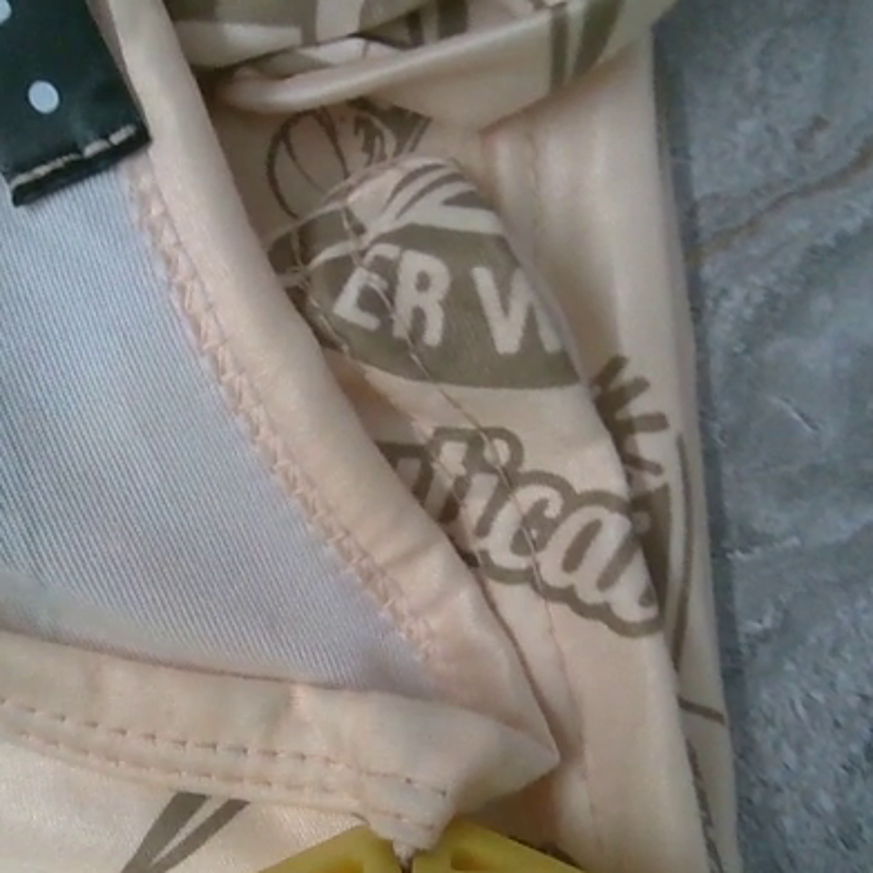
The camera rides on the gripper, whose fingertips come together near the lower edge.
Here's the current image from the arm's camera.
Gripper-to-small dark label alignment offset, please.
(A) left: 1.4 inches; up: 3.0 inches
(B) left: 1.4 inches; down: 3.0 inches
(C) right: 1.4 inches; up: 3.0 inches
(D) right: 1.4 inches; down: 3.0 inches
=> A
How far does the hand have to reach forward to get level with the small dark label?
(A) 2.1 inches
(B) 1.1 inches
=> B
